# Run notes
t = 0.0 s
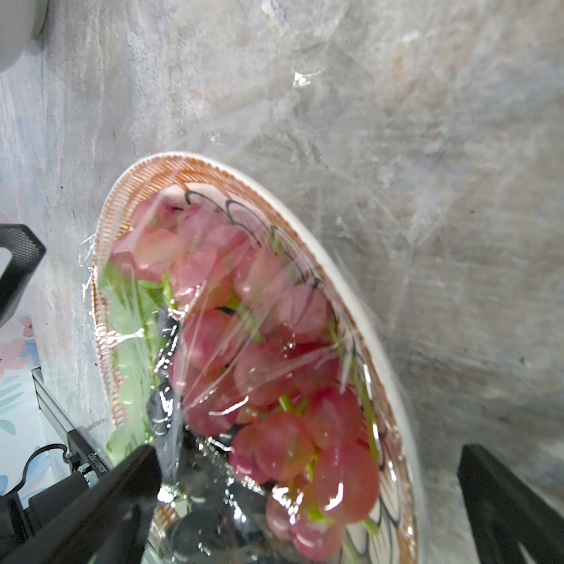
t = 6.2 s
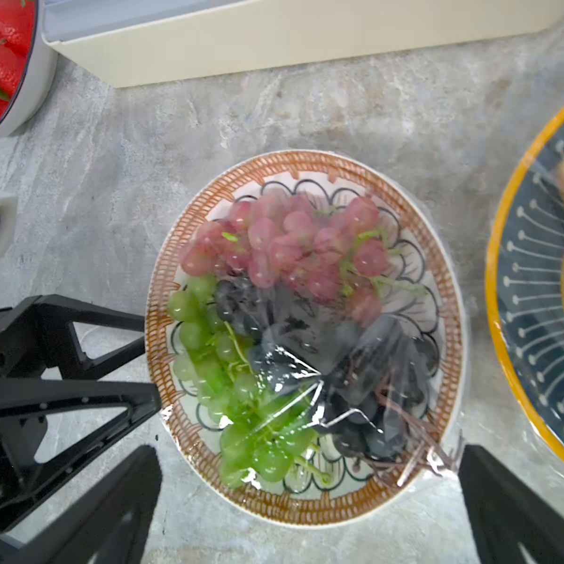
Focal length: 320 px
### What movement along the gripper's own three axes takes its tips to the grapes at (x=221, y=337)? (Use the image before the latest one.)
left 33 mm, up 25 mm, forward 24 mm

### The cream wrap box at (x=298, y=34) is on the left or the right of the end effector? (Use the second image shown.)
left

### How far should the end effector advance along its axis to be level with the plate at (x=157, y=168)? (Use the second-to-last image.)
around 69 mm

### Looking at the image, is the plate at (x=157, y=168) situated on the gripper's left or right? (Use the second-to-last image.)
left

